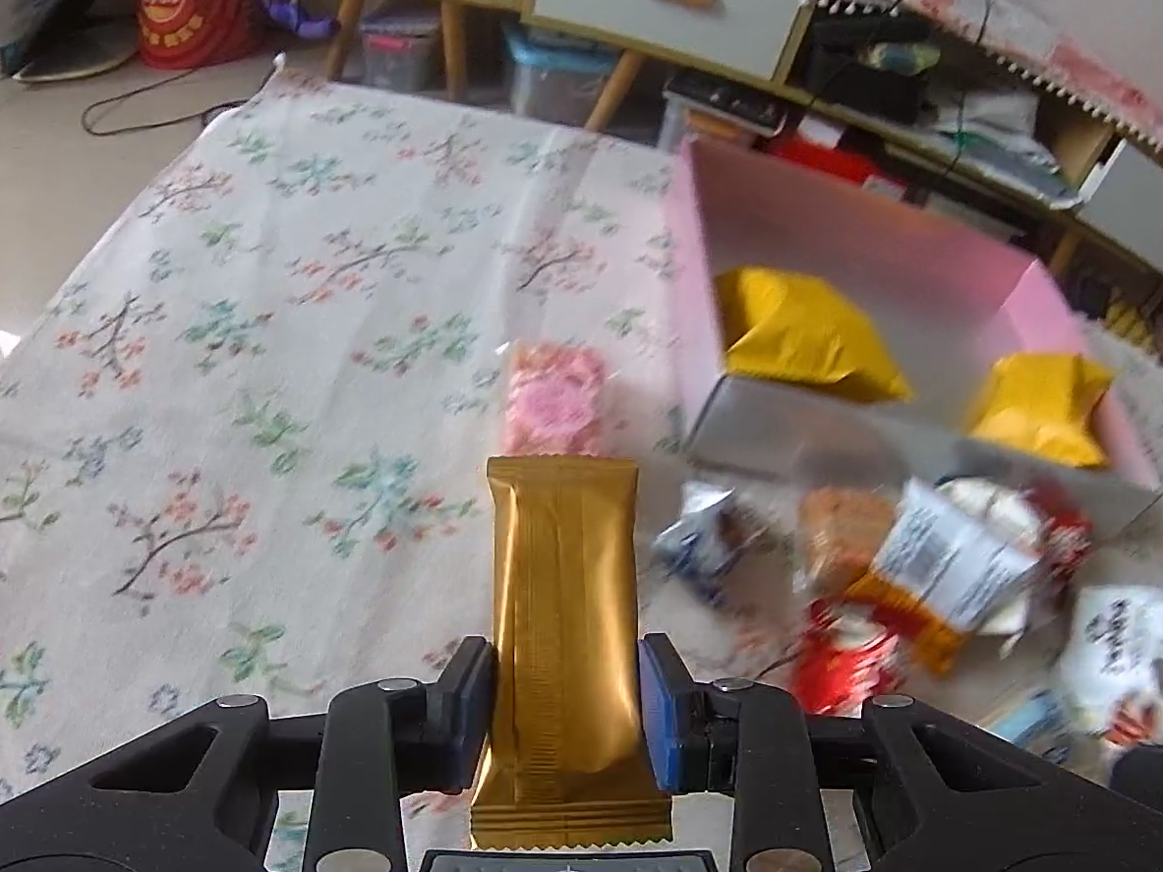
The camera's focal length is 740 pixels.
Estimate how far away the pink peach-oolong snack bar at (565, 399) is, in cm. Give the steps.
Physical size ≈ 3.3 cm
Edges: (507, 399), (599, 400)
Size in pixels = √((599 − 507)² + (400 − 399)²) = 92 px
Distance = focal length × physical size ÷ size in pixels = 740 × 3.3 ÷ 92 = 26.5 cm
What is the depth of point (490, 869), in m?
0.06
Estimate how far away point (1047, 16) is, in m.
0.94
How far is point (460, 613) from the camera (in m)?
0.23
